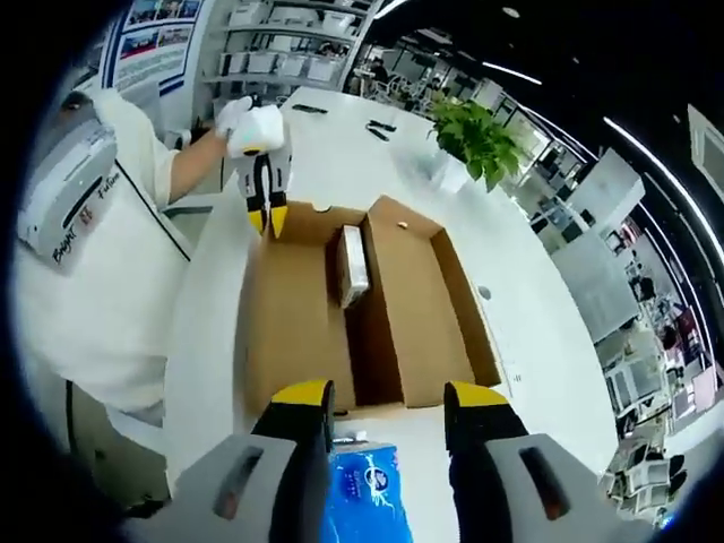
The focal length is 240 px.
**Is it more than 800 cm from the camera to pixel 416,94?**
No.

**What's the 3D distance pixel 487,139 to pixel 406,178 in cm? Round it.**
29

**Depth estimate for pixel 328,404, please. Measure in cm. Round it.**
9

